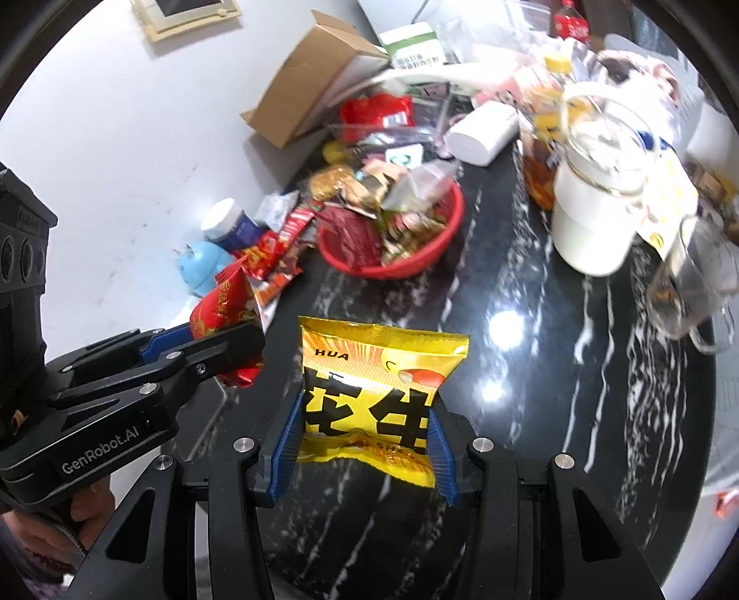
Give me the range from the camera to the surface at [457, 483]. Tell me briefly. I'd estimate 6.5 cm.
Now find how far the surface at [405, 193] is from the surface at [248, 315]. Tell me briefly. approx 21.9 cm
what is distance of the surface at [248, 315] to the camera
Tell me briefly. The surface at [248, 315] sits about 13.1 cm away.
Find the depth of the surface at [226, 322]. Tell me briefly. I'd say 12.4 cm.
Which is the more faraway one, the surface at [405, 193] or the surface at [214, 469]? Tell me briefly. The surface at [405, 193], I'd say.
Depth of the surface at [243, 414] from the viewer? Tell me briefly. Close to 33.5 cm.
